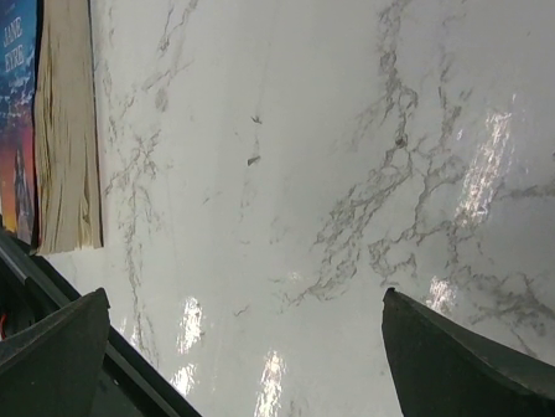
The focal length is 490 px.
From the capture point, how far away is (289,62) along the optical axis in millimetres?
212

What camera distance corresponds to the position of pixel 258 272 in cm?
23.4

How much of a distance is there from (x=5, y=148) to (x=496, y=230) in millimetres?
388

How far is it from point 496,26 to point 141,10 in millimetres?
205

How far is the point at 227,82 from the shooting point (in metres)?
0.240

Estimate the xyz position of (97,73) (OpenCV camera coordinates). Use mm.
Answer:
(-124, -92, 330)

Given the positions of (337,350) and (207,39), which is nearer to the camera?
(337,350)

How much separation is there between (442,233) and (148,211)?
18.9 cm

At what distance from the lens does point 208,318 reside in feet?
0.865

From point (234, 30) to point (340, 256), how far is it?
11.8cm

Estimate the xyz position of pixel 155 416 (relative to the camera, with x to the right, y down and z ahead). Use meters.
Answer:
(-0.083, 0.141, 0.316)

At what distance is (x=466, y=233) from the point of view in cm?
16.5

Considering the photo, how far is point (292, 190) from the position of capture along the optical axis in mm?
215

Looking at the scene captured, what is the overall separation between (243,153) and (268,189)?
23 mm

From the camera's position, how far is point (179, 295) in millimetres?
282

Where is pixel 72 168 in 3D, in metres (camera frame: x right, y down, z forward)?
(-0.141, -0.028, 0.327)

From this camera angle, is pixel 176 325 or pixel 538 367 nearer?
pixel 538 367

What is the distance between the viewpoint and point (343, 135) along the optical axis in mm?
196

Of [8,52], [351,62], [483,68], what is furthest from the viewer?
[8,52]

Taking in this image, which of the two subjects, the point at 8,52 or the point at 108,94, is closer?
the point at 108,94

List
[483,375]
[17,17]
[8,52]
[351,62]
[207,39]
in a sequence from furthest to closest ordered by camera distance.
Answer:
[8,52]
[17,17]
[207,39]
[351,62]
[483,375]

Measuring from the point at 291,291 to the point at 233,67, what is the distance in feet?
0.360

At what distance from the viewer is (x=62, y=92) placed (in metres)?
0.319
